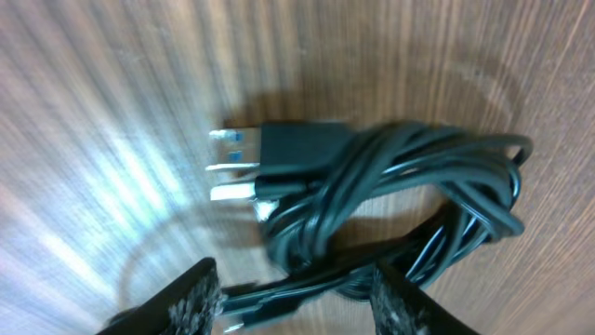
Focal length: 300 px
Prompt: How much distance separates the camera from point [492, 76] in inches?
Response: 3.5

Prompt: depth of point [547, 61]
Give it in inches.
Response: 3.5

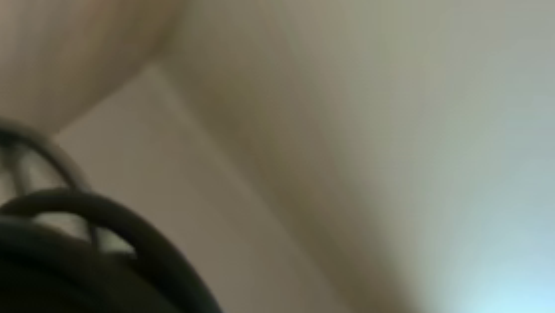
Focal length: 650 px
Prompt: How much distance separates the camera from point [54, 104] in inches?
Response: 30.2

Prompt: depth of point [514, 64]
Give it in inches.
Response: 19.7

